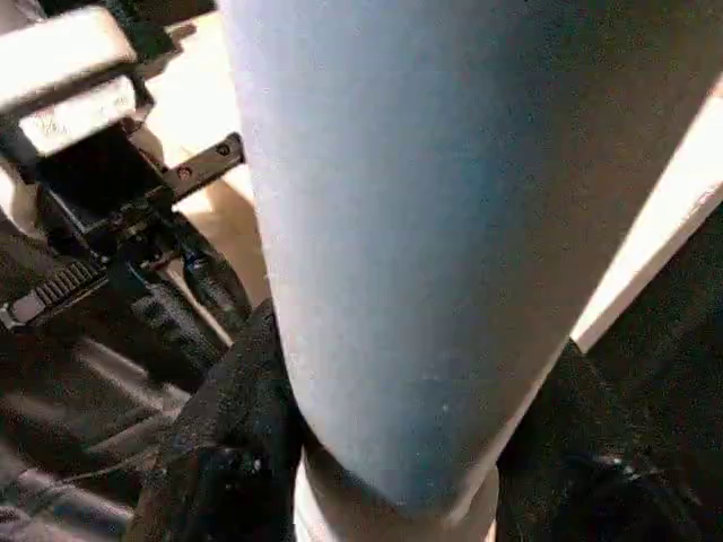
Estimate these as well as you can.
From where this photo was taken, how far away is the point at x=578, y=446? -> It's about 7.2cm away.
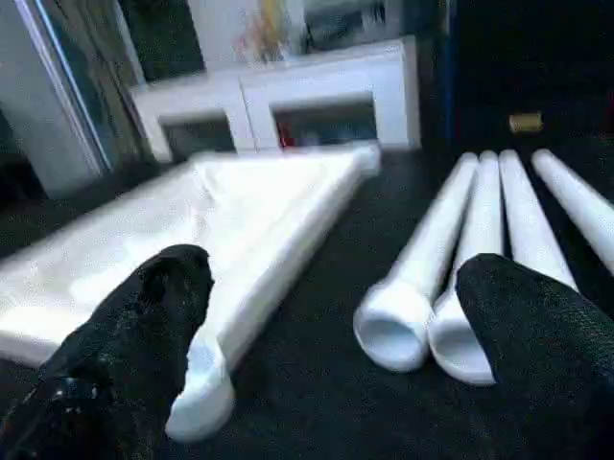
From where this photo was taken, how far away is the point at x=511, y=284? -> It's about 7.9cm away.
